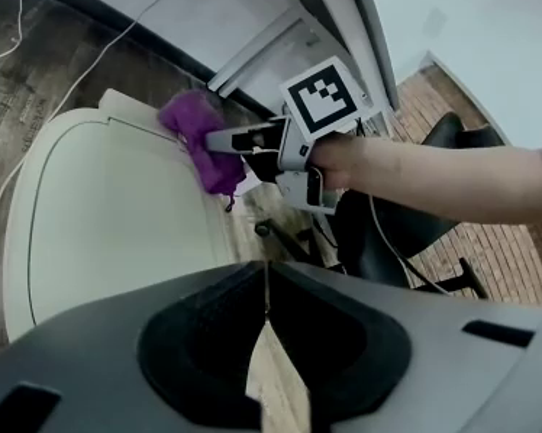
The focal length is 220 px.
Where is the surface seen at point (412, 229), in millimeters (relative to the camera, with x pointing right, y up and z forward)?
(628, -83, 912)

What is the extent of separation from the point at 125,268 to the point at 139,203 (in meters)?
0.060

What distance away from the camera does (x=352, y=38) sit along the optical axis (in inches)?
13.40

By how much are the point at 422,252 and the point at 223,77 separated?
1740 millimetres

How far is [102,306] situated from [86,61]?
3.077 ft

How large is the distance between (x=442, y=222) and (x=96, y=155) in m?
1.191

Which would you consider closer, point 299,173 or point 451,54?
point 299,173

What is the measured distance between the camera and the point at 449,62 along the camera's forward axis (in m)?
1.094

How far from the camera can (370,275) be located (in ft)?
1.850

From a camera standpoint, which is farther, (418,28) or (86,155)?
(418,28)

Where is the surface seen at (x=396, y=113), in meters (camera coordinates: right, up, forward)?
(0.996, 0.754, 1.449)

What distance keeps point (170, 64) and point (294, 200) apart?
115.4 cm

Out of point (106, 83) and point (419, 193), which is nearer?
point (419, 193)

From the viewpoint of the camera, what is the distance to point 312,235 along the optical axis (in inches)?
49.04

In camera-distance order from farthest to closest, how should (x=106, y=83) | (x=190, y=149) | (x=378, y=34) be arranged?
(x=106, y=83)
(x=378, y=34)
(x=190, y=149)

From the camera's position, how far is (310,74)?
0.175m

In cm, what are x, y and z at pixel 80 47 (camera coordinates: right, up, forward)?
(-72.2, 57.8, 48.7)

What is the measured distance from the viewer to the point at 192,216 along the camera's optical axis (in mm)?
229

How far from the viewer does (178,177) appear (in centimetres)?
23.2

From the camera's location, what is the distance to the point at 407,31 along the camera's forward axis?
1.050m

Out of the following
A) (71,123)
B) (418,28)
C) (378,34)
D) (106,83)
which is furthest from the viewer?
(418,28)

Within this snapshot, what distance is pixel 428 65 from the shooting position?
4.169 feet

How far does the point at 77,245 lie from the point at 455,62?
2.088 meters
